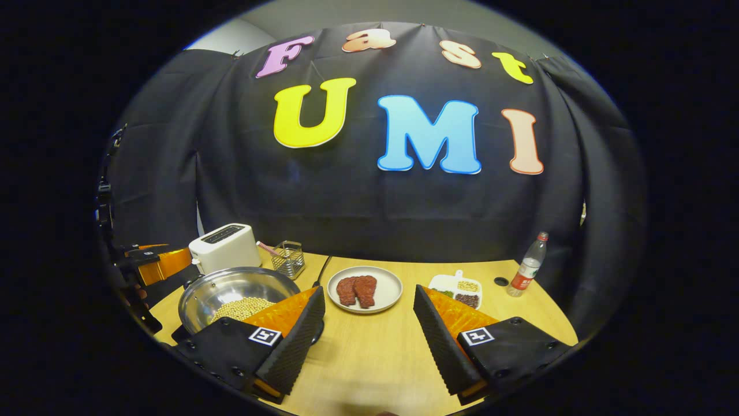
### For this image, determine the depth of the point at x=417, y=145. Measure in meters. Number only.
0.568

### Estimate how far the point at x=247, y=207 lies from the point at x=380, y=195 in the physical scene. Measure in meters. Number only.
0.591

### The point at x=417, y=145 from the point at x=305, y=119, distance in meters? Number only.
0.431

